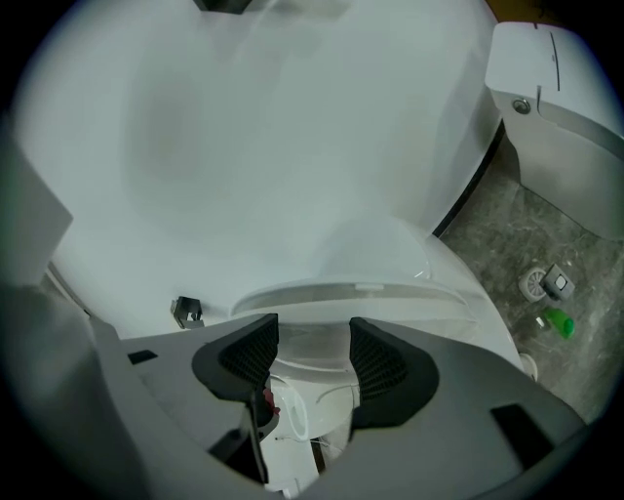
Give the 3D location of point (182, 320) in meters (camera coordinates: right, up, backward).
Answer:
(-0.579, -0.330, -0.487)

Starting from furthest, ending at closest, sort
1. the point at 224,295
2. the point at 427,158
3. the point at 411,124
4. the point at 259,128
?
1. the point at 224,295
2. the point at 427,158
3. the point at 411,124
4. the point at 259,128

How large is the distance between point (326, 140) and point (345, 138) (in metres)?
0.05

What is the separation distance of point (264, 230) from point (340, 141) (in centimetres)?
31.5

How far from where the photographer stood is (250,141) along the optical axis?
0.27 metres

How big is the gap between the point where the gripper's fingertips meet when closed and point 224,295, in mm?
633

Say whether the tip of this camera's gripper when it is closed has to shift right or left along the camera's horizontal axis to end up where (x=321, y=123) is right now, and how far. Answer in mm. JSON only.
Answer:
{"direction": "right", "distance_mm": 25}

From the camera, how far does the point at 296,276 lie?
23.06 inches

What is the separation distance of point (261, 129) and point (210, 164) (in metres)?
0.14

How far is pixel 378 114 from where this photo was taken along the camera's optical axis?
268 mm

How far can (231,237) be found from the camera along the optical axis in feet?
1.35

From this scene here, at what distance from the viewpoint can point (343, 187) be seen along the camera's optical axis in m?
0.38

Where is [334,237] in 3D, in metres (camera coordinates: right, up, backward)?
(0.073, 0.030, -0.490)

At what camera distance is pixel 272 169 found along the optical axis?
1.047ft

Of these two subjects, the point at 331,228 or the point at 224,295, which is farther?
the point at 224,295

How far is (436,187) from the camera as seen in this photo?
424 mm

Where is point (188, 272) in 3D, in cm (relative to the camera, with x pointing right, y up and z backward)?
(-47.3, -10.0, -45.9)

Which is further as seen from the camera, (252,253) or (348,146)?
(252,253)

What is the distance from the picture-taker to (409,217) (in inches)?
19.51

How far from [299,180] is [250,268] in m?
0.35

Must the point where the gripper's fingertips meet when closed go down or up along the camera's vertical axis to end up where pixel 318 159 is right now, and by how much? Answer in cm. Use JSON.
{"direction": "up", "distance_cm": 26.2}

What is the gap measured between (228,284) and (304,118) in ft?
2.00

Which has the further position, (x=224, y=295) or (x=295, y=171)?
(x=224, y=295)

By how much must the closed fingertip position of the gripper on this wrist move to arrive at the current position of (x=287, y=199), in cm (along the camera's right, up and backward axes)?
(-6.2, 17.7, -27.0)

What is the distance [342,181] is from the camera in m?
0.37

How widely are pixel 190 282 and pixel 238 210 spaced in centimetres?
40.8

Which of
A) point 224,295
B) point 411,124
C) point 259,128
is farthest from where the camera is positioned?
point 224,295
